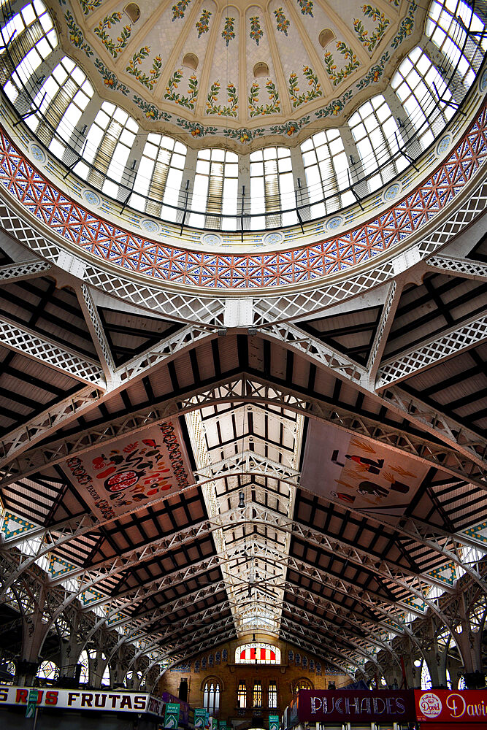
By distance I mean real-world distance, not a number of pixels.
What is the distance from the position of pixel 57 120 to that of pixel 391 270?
42.1 feet

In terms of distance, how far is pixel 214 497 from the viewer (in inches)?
1335

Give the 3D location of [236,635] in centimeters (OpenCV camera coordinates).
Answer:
(-90, 3342, 6297)

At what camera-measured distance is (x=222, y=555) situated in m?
41.5

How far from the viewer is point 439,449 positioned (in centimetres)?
1959

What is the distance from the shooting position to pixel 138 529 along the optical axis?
1272 inches

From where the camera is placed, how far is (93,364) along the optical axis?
18266 mm

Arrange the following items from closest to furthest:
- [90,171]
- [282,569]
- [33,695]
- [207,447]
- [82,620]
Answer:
[33,695]
[90,171]
[207,447]
[82,620]
[282,569]

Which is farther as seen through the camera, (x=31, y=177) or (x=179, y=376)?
(x=179, y=376)

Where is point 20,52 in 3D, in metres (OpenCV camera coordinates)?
(-7.03, -9.86, 16.09)

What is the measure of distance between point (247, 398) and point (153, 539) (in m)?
16.8

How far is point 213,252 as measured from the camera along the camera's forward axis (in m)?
19.8

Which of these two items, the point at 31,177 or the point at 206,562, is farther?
the point at 206,562

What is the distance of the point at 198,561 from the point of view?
40.6 m

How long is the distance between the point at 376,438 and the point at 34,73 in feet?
58.5

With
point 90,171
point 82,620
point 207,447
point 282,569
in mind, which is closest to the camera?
point 90,171

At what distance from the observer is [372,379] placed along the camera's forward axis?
1769cm

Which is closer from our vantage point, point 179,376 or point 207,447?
point 179,376

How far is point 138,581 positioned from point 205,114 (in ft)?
106

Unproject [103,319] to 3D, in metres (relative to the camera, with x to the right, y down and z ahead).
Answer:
(-5.04, -1.64, 18.33)

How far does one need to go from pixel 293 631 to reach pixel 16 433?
52.3 metres

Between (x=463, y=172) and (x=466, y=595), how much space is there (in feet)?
77.3

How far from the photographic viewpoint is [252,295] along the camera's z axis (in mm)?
18531
